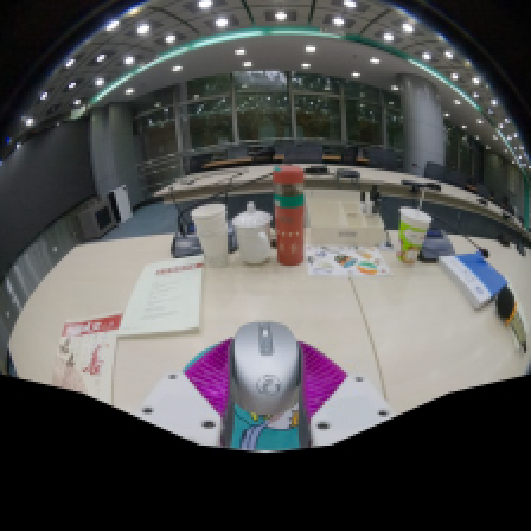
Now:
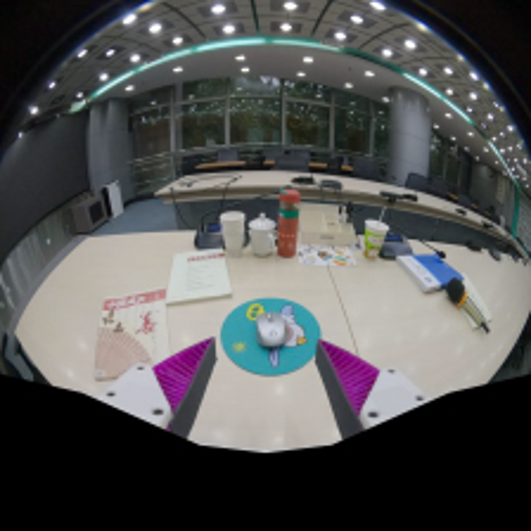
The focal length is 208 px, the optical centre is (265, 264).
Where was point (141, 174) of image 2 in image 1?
[151, 176]
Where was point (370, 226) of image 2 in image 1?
[408, 216]
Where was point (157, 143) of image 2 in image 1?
[167, 145]
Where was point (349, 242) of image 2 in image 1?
[377, 241]
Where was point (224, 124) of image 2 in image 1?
[232, 121]
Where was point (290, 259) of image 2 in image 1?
[295, 268]
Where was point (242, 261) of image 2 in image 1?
[227, 274]
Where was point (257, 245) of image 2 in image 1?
[246, 249]
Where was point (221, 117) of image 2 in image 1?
[230, 115]
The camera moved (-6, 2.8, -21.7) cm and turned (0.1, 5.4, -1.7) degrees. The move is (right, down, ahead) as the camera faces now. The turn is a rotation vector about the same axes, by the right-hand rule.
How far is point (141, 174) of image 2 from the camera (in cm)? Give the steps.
Match in image 1: (151, 176)
Lens distortion: too large to triangulate
Depth by eye ≈ 428.8 cm
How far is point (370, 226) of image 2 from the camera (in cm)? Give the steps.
Match in image 1: (408, 216)
Lens distortion: too large to triangulate
Depth by eye ≈ 63.5 cm
